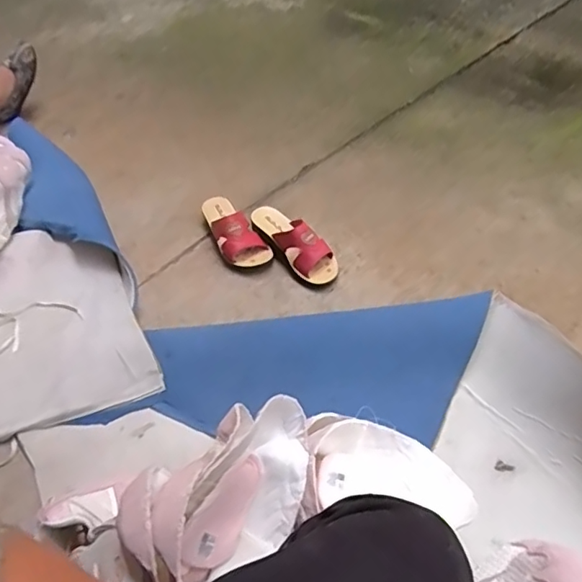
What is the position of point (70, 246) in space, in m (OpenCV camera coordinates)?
(-0.432, -0.087, 1.052)

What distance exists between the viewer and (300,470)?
59.6 centimetres

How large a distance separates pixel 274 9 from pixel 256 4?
0.07 meters

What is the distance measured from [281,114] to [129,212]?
0.49 metres

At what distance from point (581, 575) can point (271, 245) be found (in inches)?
31.00

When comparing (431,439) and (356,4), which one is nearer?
(431,439)

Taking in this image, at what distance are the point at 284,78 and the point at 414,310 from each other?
952 mm

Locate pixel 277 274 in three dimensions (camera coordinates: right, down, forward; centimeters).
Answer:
(-2.6, -3.1, 104.2)

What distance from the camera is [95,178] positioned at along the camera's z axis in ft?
4.16

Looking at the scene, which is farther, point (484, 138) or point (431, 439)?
point (484, 138)

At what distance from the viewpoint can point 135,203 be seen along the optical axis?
1.20m

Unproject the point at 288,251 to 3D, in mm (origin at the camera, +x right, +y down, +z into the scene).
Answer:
(-5, -76, 1021)

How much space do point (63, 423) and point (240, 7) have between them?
1520 millimetres

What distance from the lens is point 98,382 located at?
35.09 inches

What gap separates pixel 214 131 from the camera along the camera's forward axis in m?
1.34

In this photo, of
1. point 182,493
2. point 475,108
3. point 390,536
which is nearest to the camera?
point 390,536

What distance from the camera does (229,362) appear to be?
34.55 inches

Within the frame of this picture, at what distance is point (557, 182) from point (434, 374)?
0.61 meters

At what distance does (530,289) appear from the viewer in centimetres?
100.7

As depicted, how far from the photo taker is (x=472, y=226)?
43.50 inches

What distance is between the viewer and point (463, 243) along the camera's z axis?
1.08m

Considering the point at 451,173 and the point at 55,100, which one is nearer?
the point at 451,173

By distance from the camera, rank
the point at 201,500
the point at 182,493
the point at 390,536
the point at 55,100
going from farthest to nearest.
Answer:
the point at 55,100 → the point at 201,500 → the point at 182,493 → the point at 390,536
